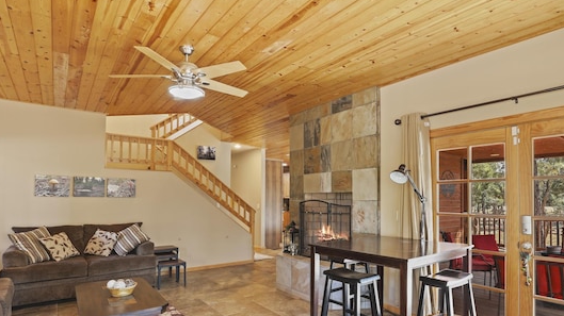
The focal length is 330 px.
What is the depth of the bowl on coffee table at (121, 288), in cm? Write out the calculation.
Opposite edges: (105, 287), (137, 283)
True size ~ 29.3 cm
Apparent size = sqrt((137 - 105)**2 + (287 - 283)**2) = 32 px
Depth = focal length * true size / apparent size = 330 * 29.3 / 32 = 302.2 cm
